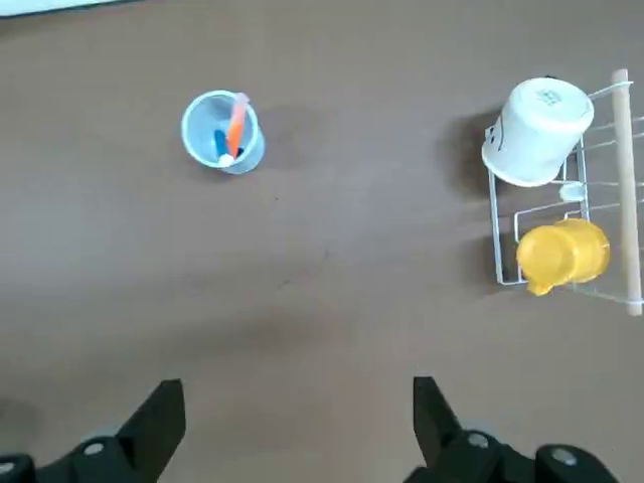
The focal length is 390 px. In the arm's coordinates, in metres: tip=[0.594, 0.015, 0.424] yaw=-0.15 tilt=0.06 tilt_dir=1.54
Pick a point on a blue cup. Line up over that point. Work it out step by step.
Blue cup: at (208, 113)
Going straight down, the gripper lands at: (320, 265)
Offset right in the picture ≈ -0.136 m
Offset up in the picture ≈ 0.199 m
Picture right, in the arm's axes = (cos(yaw), sin(yaw)) = (cos(-0.15), sin(-0.15)) = (0.989, -0.149)
Picture up, in the arm's axes = (-sin(yaw), cos(yaw)) = (0.149, 0.989)
Move = offset right × picture right + offset up × picture up = -0.136 × (0.989, -0.149) + 0.199 × (0.149, 0.989) = (-0.105, 0.217) m
New position = tip + move = (0.594, 0.015) + (-0.105, 0.217) = (0.489, 0.232) m
Distance to move = √((-0.105)² + 0.217²) = 0.241 m
Lined up before the move (within 0.02 m)? 0.241 ≥ 0.02, so no
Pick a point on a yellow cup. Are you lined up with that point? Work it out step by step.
Yellow cup: at (569, 251)
Going straight down, the gripper lands at: (320, 265)
Offset right in the picture ≈ 0.263 m
Offset up in the picture ≈ 0.031 m
Picture right, in the arm's axes = (cos(yaw), sin(yaw)) = (cos(-0.15), sin(-0.15)) = (0.989, -0.149)
Picture up, in the arm's axes = (-sin(yaw), cos(yaw)) = (0.149, 0.989)
Move = offset right × picture right + offset up × picture up = 0.263 × (0.989, -0.149) + 0.031 × (0.149, 0.989) = (0.265, -0.009) m
New position = tip + move = (0.594, 0.015) + (0.265, -0.009) = (0.859, 0.006) m
Distance to move = √(0.265² + (-0.009)²) = 0.265 m
Lined up (within 0.02 m)? 0.265 ≥ 0.02, so no
